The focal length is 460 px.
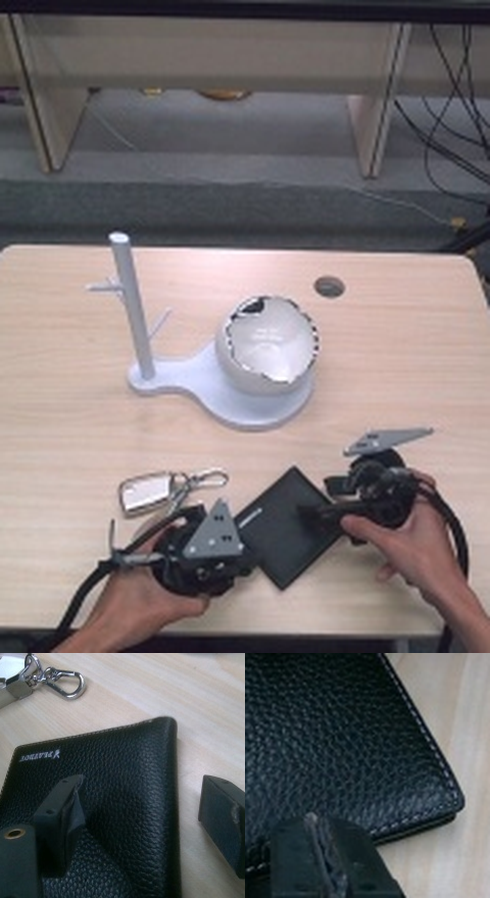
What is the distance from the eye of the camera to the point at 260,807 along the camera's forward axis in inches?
4.26

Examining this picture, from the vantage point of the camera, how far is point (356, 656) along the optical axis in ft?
0.462

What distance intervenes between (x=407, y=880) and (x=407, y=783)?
0.025 metres

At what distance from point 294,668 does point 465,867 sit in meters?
0.073

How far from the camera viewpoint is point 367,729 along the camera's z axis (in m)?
0.126

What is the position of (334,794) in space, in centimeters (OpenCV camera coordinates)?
(-0.9, 0.5, 11.4)

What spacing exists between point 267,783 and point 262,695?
0.028m

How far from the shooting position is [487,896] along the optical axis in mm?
120

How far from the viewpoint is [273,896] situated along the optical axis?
69 mm

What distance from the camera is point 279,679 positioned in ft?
0.429

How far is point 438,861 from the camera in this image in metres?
0.123

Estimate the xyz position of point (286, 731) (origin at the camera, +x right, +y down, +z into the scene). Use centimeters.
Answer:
(-2.2, -1.2, 12.2)

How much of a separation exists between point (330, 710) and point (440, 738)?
3.9 cm

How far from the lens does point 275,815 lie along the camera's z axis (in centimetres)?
10.8

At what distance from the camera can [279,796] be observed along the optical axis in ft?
0.363

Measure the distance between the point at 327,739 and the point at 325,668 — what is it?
26 millimetres

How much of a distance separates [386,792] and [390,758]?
0.033 ft

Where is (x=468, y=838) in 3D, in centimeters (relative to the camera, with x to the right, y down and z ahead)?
(2.6, 1.7, 12.9)
